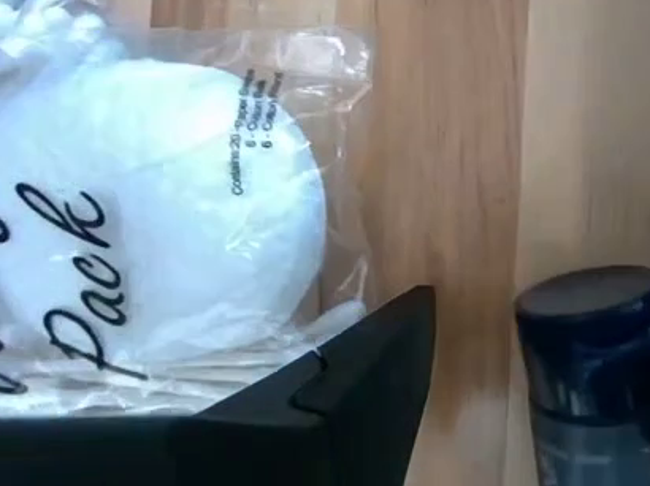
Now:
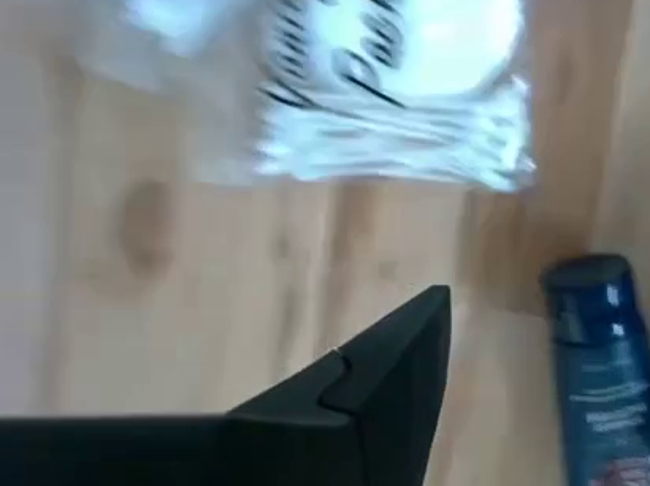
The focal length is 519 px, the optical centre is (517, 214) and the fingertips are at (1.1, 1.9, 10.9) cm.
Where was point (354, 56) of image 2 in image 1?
[67, 315]
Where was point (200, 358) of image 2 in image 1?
out of view
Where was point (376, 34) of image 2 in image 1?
[90, 281]
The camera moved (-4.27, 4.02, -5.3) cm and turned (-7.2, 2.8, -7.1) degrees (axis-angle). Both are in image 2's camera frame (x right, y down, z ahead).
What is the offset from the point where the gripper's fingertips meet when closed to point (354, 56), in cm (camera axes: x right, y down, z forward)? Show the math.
Match in image 1: (67, 315)
Lens distortion: small
Without the rotation = (67, 315) rotated by (7.2, -2.8, 7.1) degrees = (20, 192)
Parallax in x = 20 - 354 = -334 px
Pixels from centre = 20 - 517 = -497 px
Depth = (focal length * move right - pixels from centre * move ahead) / parallax = (519 * (-4.27) - (-497) * (-5.3)) / (-334) = (-2216.13 - 2634.1) / (-334) = -4850.23 / (-334) = 14.5 cm
Right of the camera = (x - centre x) * depth / focal length = (354 - 517) * 14.5 / 519 = -4.6 cm
Down from the camera = (y - centre y) * depth / focal length = (56 - 214) * 14.5 / 519 = -4.4 cm
From the fingertips = (right, down, depth) - fingertips = (-4.6, -4.4, 14.5) - (1.1, 1.9, 10.9) = (-5.7, -6.3, 3.6) cm
Between the fingers? no
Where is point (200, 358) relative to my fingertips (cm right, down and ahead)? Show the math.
Match in image 1: out of view, so can't triangulate
Depth by eye ~ 17.7 cm
Right of the camera = (x - centre x) * depth / focal length = (200 - 517) * 17.7 / 519 = -10.8 cm
Down from the camera = (y - centre y) * depth / focal length = (358 - 214) * 17.7 / 519 = 4.9 cm
From the fingertips = (right, down, depth) - fingertips = (-10.8, 4.9, 17.7) - (1.1, 1.9, 10.9) = (-11.9, 3.0, 6.8) cm
Between the fingers? no
